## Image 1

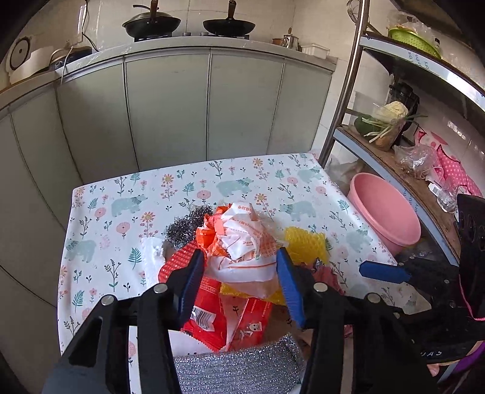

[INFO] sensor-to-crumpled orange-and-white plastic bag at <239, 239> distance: 4.3 in
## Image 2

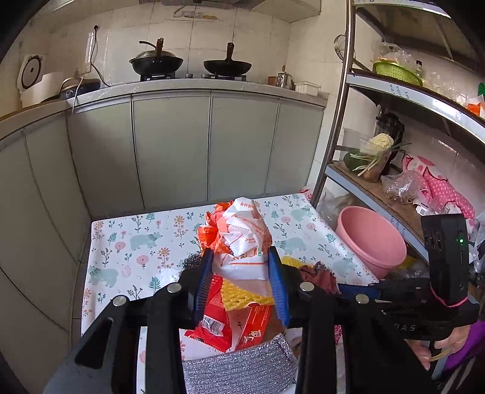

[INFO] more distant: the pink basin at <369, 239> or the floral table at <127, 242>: the pink basin
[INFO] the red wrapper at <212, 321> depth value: 6.5 in
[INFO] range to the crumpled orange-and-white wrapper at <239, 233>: 4.9 in
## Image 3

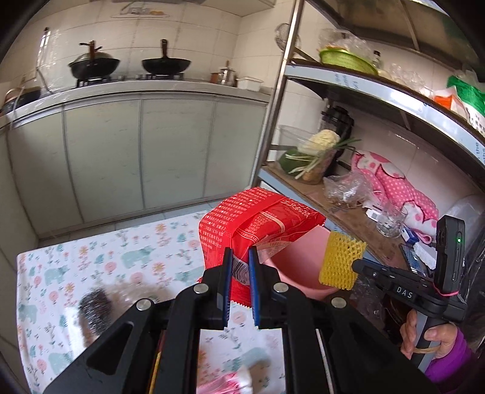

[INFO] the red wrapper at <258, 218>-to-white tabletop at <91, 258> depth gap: 4.8 in
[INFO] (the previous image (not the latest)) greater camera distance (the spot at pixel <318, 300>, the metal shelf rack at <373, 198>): the metal shelf rack at <373, 198>
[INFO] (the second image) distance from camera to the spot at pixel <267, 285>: 4.8 in
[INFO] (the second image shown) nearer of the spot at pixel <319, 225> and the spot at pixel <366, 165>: the spot at pixel <319, 225>
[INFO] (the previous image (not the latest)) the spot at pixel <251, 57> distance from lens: 46.5 in
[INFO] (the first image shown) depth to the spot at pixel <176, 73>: 25.7 in
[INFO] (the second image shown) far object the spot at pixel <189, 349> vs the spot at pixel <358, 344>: the spot at pixel <189, 349>
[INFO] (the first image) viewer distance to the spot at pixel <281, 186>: 13.2 in
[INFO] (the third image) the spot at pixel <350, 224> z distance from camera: 17.8 in
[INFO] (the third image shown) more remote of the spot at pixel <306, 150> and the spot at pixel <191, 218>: the spot at pixel <306, 150>
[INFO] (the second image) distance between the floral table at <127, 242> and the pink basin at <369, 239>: 25.8 in
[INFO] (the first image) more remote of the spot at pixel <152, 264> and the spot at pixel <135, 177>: the spot at pixel <135, 177>
